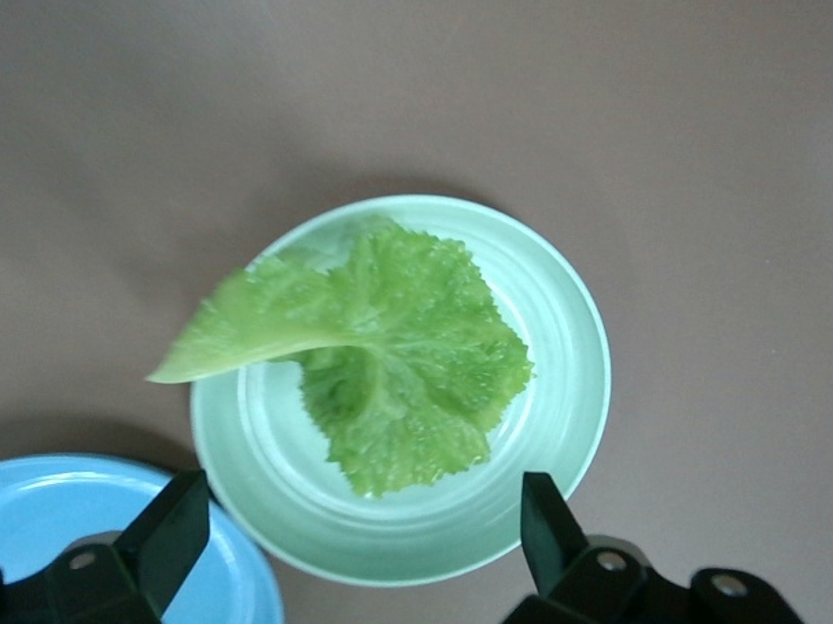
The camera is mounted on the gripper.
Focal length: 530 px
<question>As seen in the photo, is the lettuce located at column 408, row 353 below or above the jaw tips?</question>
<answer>Above.</answer>
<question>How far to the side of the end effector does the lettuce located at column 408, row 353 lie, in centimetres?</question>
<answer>1.5 cm right.</answer>
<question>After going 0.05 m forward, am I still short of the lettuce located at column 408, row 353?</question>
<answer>Yep.</answer>
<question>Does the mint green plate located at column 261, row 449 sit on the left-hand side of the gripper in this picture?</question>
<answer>Yep.</answer>
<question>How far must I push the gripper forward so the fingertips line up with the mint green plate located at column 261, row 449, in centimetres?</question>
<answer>Around 9.5 cm.</answer>
